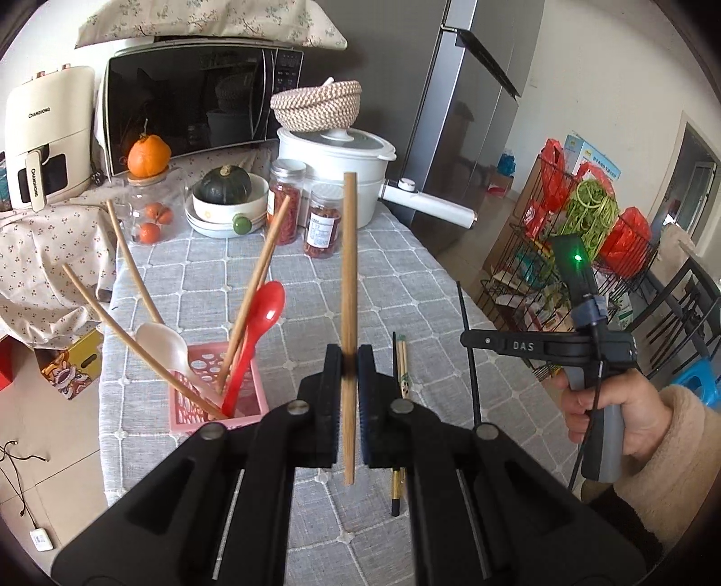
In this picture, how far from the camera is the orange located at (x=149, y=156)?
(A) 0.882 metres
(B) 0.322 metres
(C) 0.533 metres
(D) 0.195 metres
B
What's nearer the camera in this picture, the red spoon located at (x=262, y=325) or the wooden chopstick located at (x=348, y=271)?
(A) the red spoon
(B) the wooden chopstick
B
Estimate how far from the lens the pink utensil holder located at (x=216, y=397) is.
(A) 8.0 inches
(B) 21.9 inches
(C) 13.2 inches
A
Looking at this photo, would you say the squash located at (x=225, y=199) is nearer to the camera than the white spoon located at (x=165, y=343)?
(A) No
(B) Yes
A
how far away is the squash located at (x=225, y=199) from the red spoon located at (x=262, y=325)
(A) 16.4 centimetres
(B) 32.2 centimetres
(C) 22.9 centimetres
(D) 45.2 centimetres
B
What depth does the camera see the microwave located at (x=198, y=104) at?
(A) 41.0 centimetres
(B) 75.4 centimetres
A
